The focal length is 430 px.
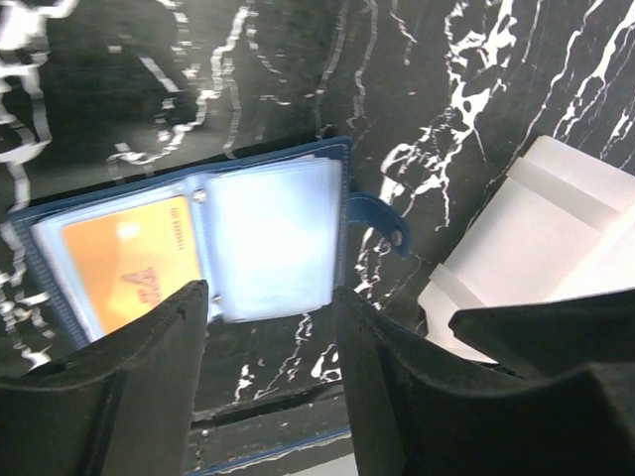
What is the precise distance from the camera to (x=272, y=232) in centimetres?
22.3

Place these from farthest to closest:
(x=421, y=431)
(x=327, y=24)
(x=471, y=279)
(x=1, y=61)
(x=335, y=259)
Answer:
(x=471, y=279) > (x=335, y=259) > (x=327, y=24) > (x=1, y=61) > (x=421, y=431)

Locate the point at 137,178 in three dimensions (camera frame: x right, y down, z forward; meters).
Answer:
(-0.080, -0.026, 0.184)

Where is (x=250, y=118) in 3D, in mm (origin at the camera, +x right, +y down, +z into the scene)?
(-31, -54, 193)

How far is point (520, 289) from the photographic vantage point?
0.924ft

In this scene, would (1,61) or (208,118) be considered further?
(208,118)

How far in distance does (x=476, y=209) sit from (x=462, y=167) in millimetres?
46

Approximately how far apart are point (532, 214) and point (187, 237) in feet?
0.71

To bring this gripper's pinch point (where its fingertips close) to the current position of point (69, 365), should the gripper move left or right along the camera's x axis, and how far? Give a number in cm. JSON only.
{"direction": "left", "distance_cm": 2.8}

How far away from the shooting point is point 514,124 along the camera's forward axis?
0.917ft

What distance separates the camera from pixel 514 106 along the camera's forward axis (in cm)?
27.0

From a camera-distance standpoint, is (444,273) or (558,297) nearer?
(558,297)

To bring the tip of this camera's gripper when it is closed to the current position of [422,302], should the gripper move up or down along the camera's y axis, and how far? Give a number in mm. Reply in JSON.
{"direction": "down", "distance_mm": 32}

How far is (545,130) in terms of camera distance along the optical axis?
0.30 meters

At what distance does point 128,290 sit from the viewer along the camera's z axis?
203mm

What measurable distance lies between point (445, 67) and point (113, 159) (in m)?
0.17

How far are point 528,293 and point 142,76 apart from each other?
0.816ft

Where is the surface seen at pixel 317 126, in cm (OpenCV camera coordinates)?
(0.0, -5.5, 21.2)

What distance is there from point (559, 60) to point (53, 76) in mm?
268

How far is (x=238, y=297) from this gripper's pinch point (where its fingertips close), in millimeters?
99

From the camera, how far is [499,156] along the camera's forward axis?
292mm

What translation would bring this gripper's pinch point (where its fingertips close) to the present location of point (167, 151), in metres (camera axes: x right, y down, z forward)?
(-0.049, -0.057, 0.035)

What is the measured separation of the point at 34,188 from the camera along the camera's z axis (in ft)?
0.54

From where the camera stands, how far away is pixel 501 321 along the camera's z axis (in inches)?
7.64

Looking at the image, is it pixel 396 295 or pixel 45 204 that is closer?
pixel 45 204

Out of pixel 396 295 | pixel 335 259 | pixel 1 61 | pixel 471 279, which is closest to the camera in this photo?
pixel 1 61
